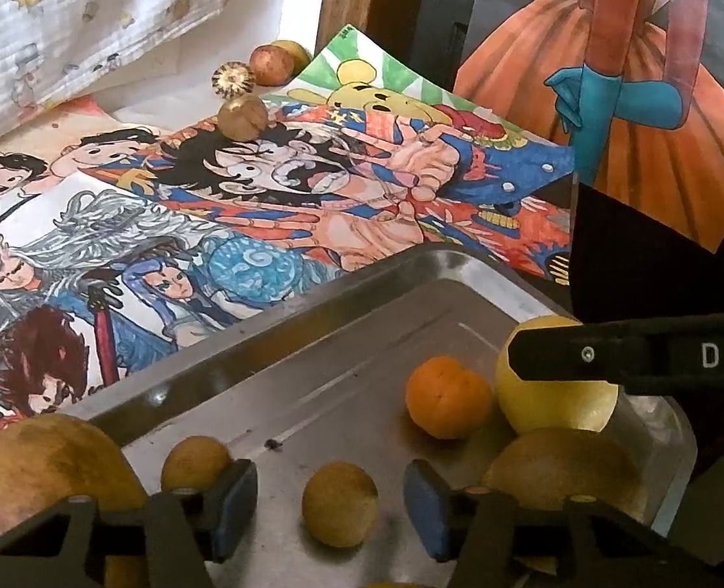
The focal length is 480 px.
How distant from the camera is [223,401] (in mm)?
191

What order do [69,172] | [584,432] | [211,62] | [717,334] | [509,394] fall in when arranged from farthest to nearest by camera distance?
[211,62] → [69,172] → [509,394] → [584,432] → [717,334]

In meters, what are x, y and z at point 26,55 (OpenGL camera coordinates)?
(-0.284, 0.223, -0.305)

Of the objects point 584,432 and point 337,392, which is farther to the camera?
point 337,392

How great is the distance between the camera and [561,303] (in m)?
0.302

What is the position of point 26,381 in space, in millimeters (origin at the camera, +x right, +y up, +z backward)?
(-144, -34, -168)

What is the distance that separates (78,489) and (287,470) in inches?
3.35

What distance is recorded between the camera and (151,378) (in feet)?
0.581

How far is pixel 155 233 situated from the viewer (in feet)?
0.928

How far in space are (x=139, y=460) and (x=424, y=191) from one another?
31.3cm

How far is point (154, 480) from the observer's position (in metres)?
0.156

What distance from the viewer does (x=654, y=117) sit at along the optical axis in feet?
2.272

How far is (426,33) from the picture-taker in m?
0.795

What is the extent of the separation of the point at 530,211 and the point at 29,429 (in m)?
0.387

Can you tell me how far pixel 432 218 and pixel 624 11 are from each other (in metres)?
0.643

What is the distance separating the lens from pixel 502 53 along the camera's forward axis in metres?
0.758

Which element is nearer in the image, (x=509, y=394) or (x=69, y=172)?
(x=509, y=394)

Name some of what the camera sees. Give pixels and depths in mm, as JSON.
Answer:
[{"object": "small round tan-brown fruit", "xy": [340, 503], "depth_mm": 138}, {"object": "shallow rectangular metal tray", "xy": [359, 307], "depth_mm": 248}, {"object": "white printed cloth", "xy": [4, 36], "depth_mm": 274}, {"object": "round orange fruit", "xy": [446, 397], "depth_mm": 187}, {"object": "small brown nut-like fruit", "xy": [241, 117], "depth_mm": 405}, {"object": "large brownish fruit", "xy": [59, 471], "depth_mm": 106}]
